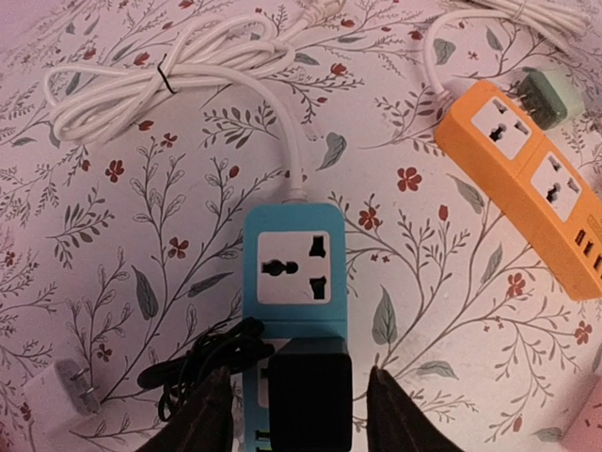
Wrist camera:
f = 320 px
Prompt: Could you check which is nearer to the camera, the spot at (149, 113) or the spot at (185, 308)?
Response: spot at (185, 308)

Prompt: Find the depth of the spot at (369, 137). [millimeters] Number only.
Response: 194

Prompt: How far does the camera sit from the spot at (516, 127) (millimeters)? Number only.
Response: 158

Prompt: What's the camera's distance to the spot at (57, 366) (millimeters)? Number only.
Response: 145

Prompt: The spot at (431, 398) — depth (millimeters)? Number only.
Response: 153

